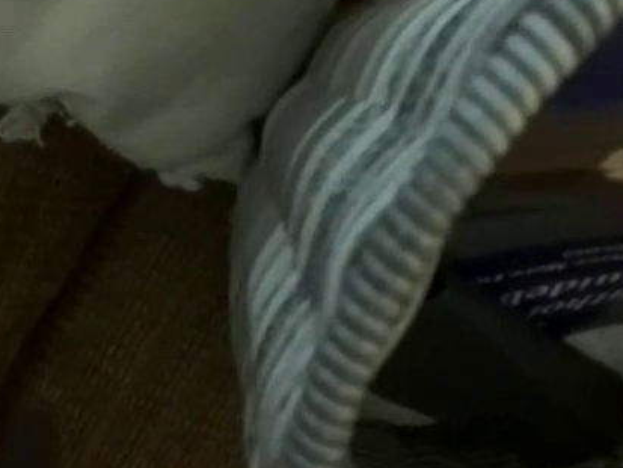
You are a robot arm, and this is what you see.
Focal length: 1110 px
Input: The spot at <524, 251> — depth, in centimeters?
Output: 32.8 centimeters
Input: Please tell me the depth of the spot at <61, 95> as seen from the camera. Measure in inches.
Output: 12.0 inches
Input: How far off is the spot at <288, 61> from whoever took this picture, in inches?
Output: 12.9 inches
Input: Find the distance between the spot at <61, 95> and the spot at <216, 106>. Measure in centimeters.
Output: 4.5 centimeters
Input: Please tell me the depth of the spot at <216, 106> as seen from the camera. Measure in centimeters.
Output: 32.1 centimeters
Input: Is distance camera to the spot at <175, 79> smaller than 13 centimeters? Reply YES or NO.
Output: NO
